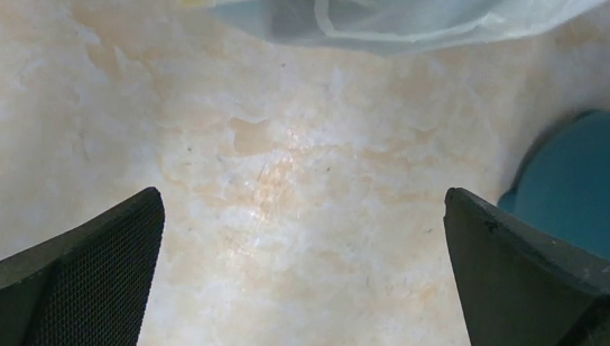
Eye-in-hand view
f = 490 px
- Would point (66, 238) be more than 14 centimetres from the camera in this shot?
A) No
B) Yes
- A
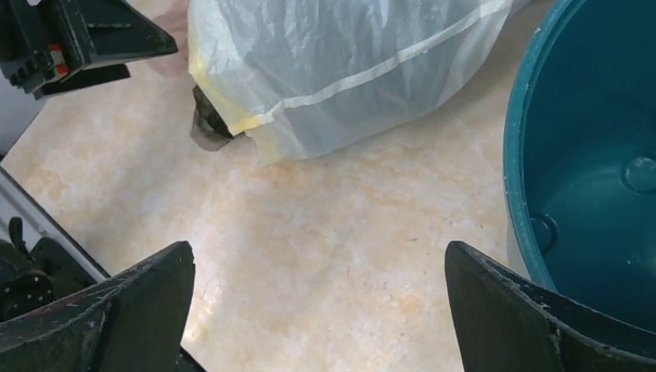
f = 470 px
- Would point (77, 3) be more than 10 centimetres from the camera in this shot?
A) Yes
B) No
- A
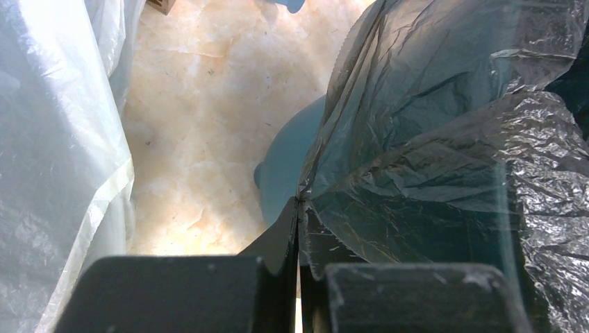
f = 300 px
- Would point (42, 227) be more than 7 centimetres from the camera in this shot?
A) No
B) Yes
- B
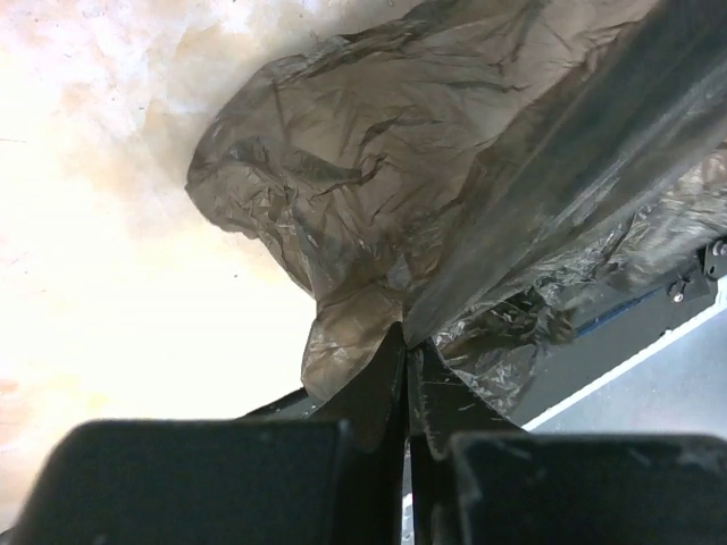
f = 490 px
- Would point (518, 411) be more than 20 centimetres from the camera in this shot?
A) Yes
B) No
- A
